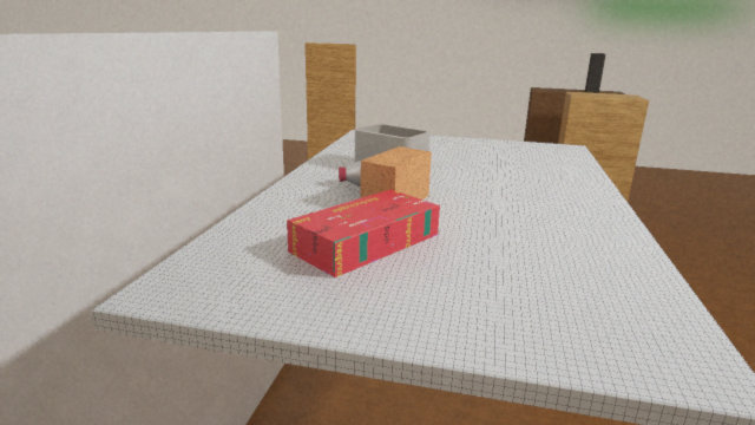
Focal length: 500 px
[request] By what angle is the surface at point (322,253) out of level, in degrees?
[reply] 90°.
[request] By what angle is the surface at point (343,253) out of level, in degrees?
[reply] 90°.
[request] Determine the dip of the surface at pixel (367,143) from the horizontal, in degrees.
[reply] 90°.
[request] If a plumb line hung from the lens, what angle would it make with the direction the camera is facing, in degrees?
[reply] 69°.
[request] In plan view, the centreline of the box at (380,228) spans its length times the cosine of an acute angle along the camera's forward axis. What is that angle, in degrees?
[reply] 45°.
